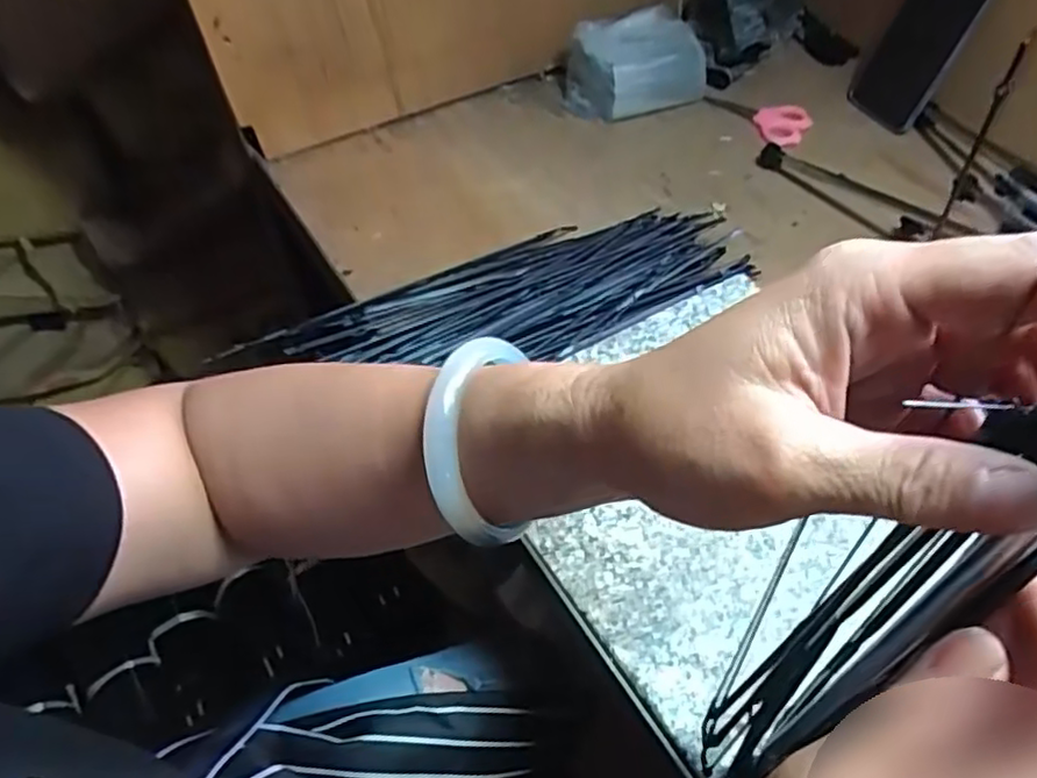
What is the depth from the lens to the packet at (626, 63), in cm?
67.9
